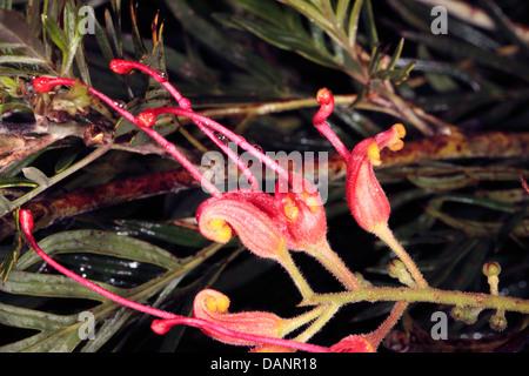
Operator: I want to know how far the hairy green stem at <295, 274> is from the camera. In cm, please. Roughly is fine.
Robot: Around 7 cm.
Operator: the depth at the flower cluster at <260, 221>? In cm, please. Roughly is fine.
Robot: Around 7 cm.
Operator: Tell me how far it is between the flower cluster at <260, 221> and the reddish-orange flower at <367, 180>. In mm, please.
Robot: Around 10 mm.
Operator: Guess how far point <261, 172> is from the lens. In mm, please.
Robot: Around 88 mm.
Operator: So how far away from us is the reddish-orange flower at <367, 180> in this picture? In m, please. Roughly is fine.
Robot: Around 0.07 m.
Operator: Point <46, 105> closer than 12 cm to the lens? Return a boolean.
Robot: True
